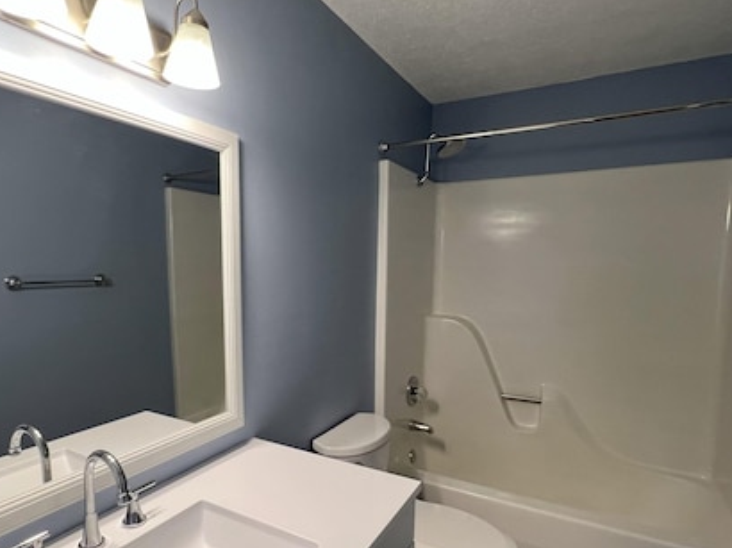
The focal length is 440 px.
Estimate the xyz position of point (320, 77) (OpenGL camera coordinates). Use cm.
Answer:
(-18, 71, -166)

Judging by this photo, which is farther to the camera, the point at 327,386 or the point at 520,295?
the point at 520,295

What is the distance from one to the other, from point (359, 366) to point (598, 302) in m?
1.34

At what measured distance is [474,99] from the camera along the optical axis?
2687 millimetres

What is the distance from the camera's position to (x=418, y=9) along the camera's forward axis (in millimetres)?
1738

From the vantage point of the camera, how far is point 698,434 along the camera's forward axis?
227cm

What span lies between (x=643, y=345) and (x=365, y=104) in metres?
1.82

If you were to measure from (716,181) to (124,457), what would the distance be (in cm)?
270

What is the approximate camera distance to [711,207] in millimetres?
2302

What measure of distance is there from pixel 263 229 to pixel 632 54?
75.2 inches

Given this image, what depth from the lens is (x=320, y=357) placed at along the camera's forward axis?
1.69 m

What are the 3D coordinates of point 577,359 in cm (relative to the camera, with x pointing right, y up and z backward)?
(111, -48, -248)

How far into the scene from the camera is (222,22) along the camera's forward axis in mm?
1219

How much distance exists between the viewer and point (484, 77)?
2397 millimetres

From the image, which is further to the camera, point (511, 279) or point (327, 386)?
point (511, 279)

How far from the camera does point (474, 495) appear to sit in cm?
192

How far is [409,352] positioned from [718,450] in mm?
1470

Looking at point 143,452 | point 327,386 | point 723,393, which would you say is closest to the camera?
point 143,452

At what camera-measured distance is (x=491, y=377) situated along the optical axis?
251 centimetres

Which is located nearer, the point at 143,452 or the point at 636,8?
the point at 143,452

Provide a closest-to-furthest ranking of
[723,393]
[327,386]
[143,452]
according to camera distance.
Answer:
1. [143,452]
2. [327,386]
3. [723,393]

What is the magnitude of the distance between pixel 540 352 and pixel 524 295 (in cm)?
33

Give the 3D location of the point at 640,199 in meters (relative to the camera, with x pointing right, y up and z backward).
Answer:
(1.34, 0.35, -2.41)
